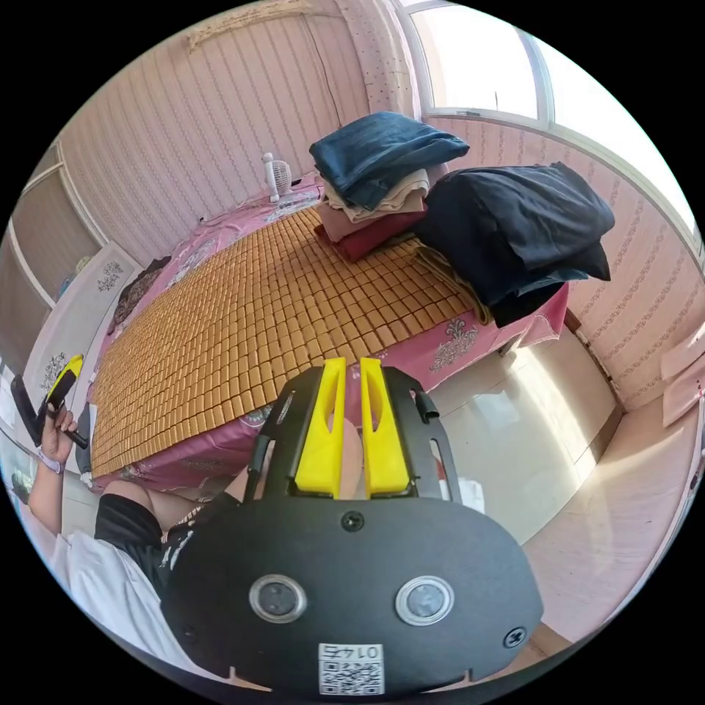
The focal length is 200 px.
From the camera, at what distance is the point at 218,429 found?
305 mm

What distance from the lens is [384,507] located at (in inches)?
1.81
